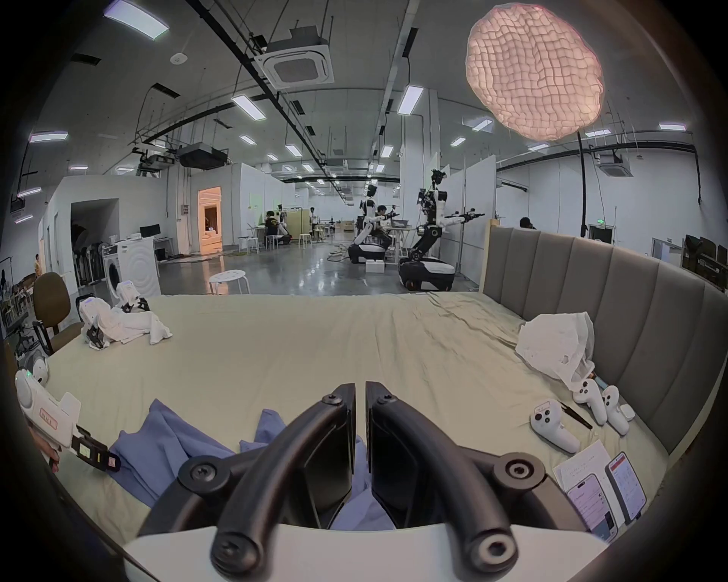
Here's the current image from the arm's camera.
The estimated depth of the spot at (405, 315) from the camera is 768 millimetres.
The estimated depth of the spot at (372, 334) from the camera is 636 millimetres.
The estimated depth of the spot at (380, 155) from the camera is 6042 millimetres.
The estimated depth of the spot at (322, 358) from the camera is 509 millimetres.
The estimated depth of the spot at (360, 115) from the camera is 5254 millimetres.
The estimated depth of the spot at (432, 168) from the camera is 3406 millimetres.
